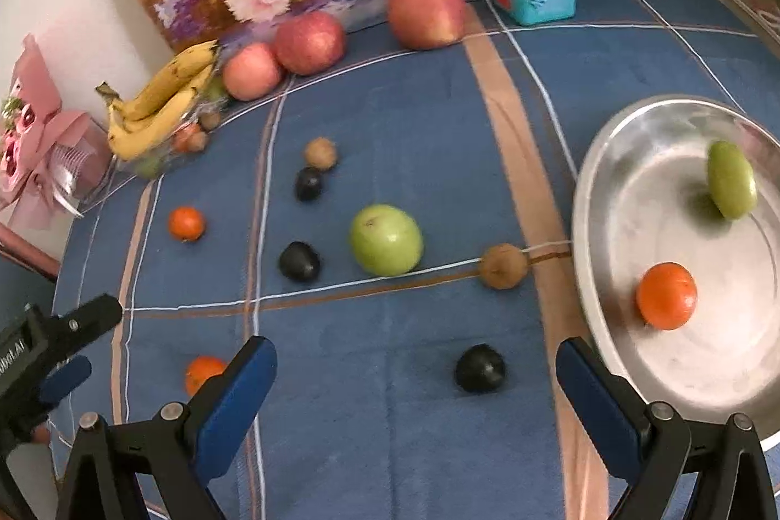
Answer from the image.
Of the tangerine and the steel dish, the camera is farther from the steel dish.
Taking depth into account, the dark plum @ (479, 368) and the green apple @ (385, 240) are 8.0 cm apart.
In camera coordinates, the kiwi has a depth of 17.3 cm.
